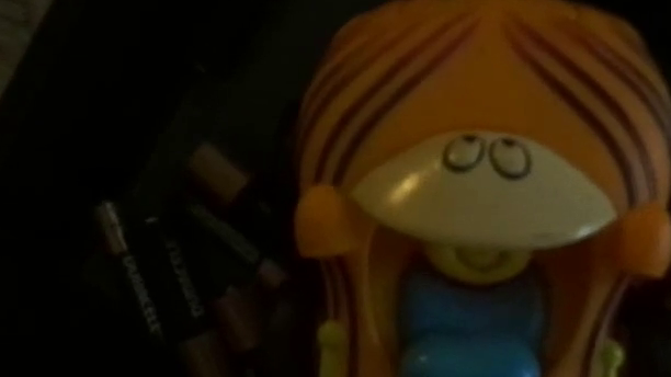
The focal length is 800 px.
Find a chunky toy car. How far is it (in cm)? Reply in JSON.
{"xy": [488, 123], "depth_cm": 15.2}
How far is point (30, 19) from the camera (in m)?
0.218
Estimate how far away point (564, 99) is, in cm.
15.5
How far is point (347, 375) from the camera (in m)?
0.168
